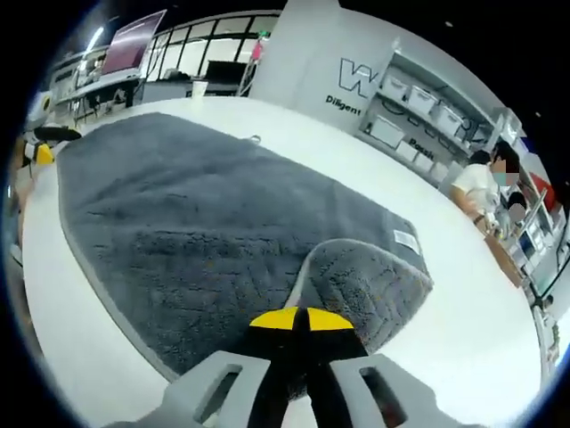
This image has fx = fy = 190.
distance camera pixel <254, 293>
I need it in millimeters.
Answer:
Around 124 millimeters
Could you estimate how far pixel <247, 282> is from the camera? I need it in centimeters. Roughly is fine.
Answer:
Around 13 centimeters
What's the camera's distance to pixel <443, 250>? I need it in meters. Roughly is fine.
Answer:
Around 0.30 meters
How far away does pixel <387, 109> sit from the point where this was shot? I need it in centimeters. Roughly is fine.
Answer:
Around 198 centimeters
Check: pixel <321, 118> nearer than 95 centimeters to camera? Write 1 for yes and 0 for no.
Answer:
0
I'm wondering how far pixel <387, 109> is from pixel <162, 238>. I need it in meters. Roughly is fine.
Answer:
Around 2.76 meters
